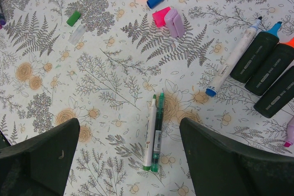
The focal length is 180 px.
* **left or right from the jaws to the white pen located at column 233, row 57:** Right
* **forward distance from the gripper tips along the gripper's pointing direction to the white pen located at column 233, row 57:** 12.5 centimetres
